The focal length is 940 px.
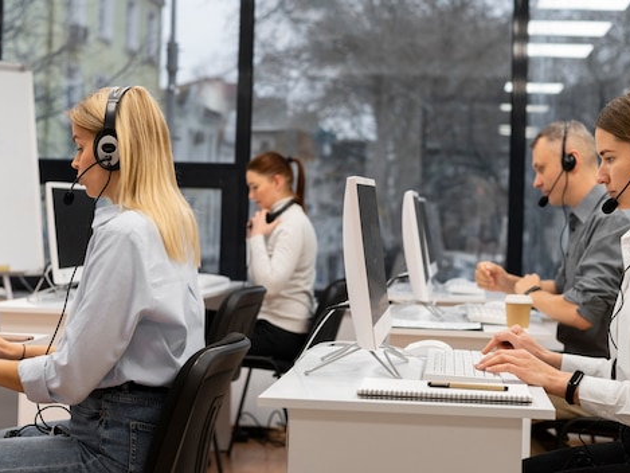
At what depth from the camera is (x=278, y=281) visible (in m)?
3.95

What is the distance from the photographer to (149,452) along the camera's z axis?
1617 mm

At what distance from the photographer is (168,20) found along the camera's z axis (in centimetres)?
504

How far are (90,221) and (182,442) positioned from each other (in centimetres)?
227

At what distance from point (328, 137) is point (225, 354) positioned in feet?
11.4

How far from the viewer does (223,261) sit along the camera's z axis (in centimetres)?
503

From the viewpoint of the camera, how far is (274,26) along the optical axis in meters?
5.04

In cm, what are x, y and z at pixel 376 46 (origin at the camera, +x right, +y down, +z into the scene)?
(33, -101, 500)

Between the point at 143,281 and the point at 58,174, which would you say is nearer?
the point at 143,281

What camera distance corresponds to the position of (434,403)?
169 cm

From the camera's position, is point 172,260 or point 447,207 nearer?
point 172,260

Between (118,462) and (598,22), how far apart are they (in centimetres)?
399

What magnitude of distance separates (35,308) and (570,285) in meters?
1.88

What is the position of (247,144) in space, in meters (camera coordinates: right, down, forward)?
(-0.36, -0.49, 5.00)

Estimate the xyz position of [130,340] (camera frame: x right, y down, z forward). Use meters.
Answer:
(-0.34, 0.19, 1.72)

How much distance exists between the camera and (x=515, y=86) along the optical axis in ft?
16.2

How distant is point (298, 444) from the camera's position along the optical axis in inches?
67.9

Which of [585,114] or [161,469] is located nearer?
[161,469]

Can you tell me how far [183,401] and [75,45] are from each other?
151 inches

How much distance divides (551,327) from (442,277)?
1.87 meters

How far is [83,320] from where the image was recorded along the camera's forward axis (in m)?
1.67
